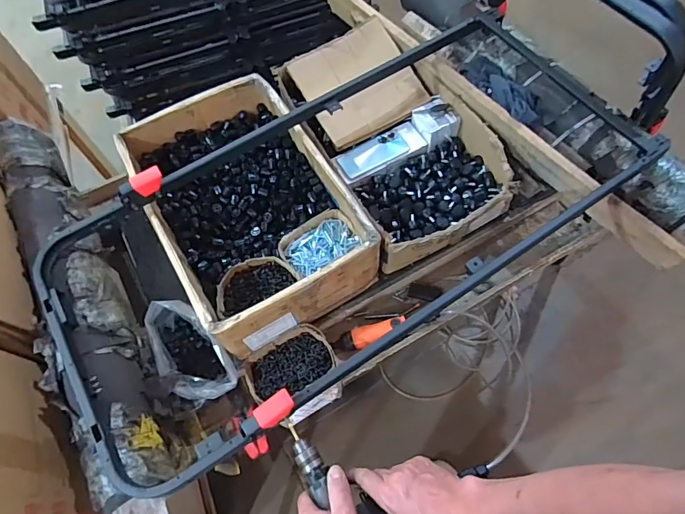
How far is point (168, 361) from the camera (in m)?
0.80
